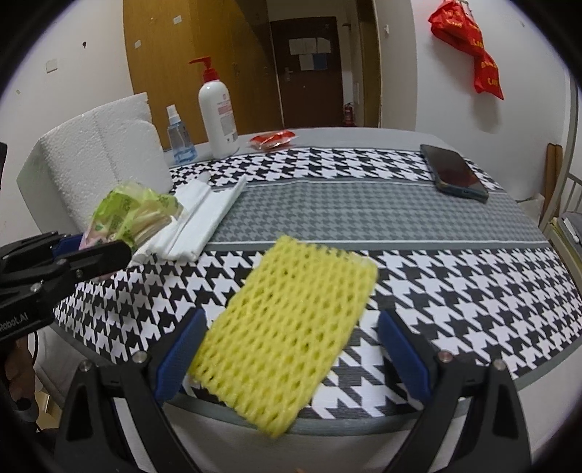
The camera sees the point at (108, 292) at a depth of 157 millimeters.
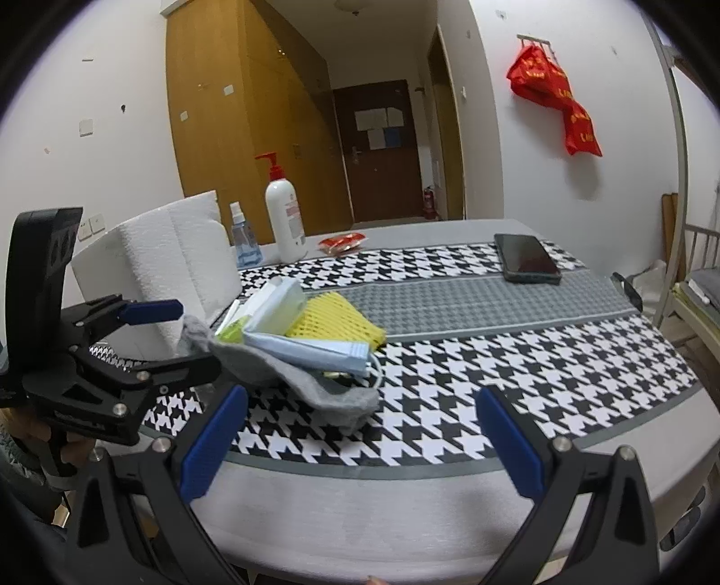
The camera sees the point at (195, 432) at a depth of 72 millimeters.
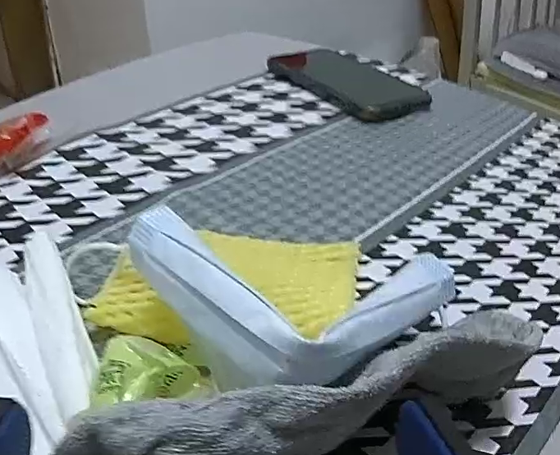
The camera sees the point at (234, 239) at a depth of 249 millimeters.
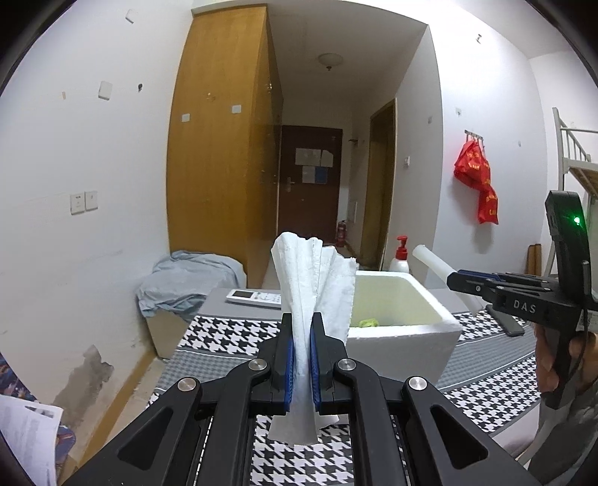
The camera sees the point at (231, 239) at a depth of 1481 millimeters.
